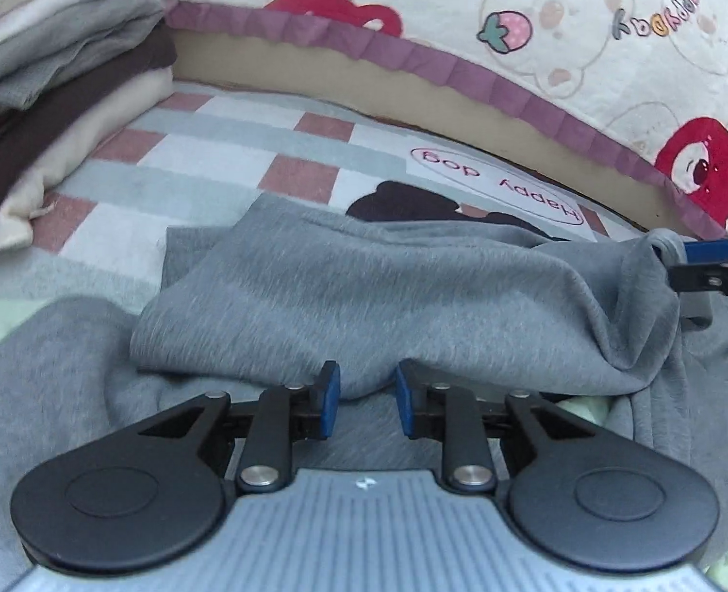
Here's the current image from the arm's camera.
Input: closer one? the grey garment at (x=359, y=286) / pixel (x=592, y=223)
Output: When the grey garment at (x=359, y=286) and pixel (x=592, y=223) are compared by distance to the camera, the closer is the grey garment at (x=359, y=286).
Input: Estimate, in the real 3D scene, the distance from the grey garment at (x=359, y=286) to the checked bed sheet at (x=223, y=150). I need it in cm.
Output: The grey garment at (x=359, y=286) and the checked bed sheet at (x=223, y=150) are 27.2 cm apart.
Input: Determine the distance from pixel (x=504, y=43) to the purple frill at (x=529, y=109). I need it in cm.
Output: A string stretched from pixel (x=504, y=43) to the purple frill at (x=529, y=109) would measure 10.6 cm.
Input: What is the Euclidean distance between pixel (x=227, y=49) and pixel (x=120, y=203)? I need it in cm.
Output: Pixel (x=227, y=49) and pixel (x=120, y=203) sit about 33.1 cm from each other.
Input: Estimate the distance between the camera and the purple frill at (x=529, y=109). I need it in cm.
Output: The estimated depth of the purple frill at (x=529, y=109) from the camera is 43.9 cm.
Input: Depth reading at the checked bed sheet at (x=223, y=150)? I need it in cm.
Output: The depth of the checked bed sheet at (x=223, y=150) is 34.9 cm.
